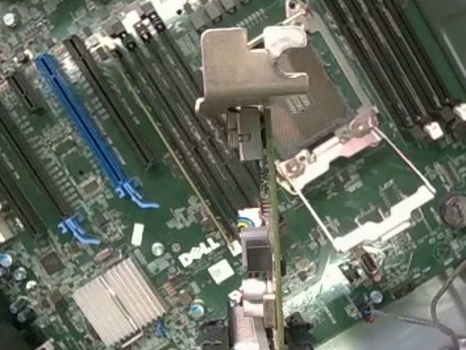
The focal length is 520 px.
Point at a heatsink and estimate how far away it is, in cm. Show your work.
Location: (119, 301)
Edges: (89, 323), (150, 282)
Size in the image = √((150 − 89)² + (323 − 282)²) = 73 px
Real size ≈ 4.5 cm
Distance from the camera = focal length × real size / size in the image = 520 × 4.5 / 73 = 32.1 cm
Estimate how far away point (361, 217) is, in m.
0.32
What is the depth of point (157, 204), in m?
0.32
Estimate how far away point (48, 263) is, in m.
0.32
